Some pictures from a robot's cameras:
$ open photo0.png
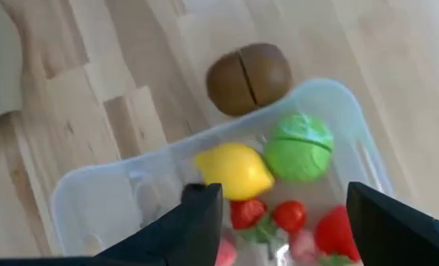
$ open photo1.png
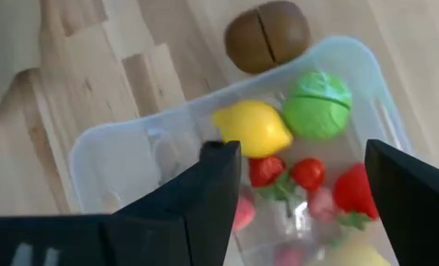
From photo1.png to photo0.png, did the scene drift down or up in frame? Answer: Down.
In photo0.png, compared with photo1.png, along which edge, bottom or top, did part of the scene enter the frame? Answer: Top.
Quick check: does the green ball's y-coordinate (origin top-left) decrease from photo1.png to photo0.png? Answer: No.
